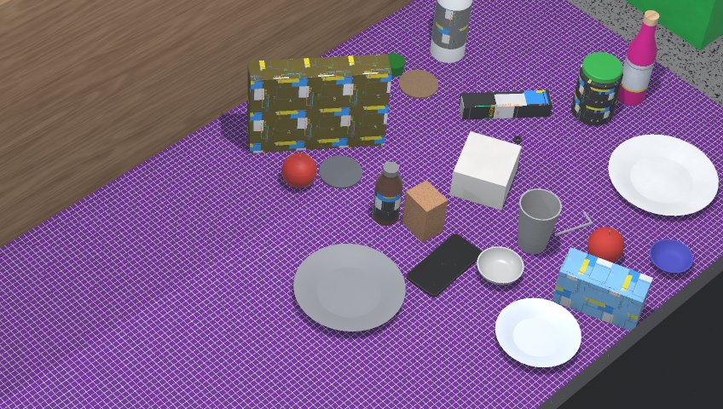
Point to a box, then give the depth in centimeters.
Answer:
(601, 289), 290.8 centimeters

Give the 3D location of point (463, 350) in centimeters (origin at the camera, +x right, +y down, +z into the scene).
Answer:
(18.8, 27.0, 290.1)

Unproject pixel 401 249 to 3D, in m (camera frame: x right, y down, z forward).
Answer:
(0.077, 0.087, 3.054)

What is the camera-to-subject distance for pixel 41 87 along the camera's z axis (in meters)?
2.801

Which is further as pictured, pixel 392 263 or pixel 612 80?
pixel 612 80

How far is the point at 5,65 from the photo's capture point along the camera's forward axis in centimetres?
270.0

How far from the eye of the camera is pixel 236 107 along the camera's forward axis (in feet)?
10.766

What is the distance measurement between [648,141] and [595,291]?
0.485 metres

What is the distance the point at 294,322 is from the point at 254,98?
1.524 ft

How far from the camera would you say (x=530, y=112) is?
10.840ft

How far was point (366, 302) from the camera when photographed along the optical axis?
295.7 cm

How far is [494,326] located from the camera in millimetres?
2942

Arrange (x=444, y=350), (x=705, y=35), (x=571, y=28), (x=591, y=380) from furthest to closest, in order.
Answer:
(x=705, y=35) → (x=571, y=28) → (x=444, y=350) → (x=591, y=380)

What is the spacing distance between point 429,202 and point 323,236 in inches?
8.65

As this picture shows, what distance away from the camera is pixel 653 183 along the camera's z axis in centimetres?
320.7

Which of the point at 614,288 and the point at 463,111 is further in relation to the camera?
the point at 463,111

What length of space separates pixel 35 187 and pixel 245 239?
412 mm

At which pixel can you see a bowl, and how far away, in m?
[671, 256], 3.080 m

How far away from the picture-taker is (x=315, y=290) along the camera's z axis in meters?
2.965
